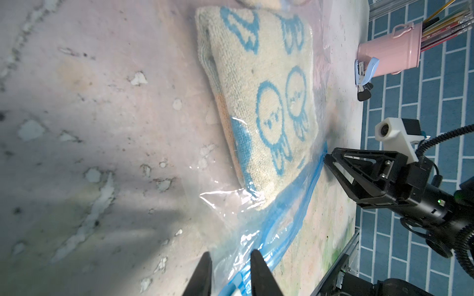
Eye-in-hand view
| jaws-to-towel @ (255, 45) translation | 1.7 centimetres right / 10.2 centimetres up / 7.4 centimetres forward |
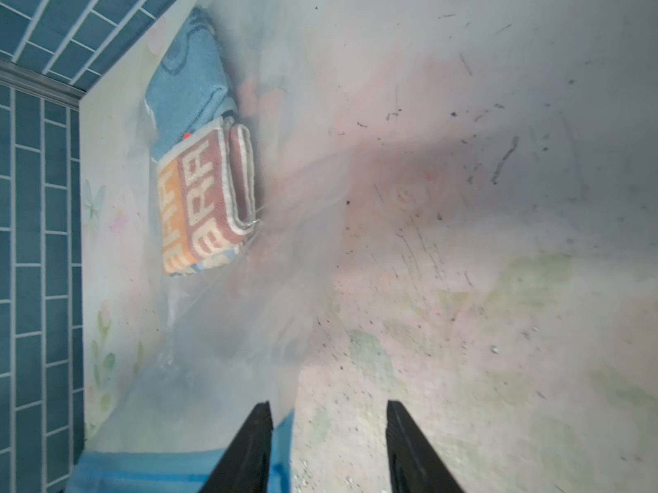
| jaws-to-towel @ (206, 170) translation | 11.4 centimetres left / 3.7 centimetres up / 21.2 centimetres forward |
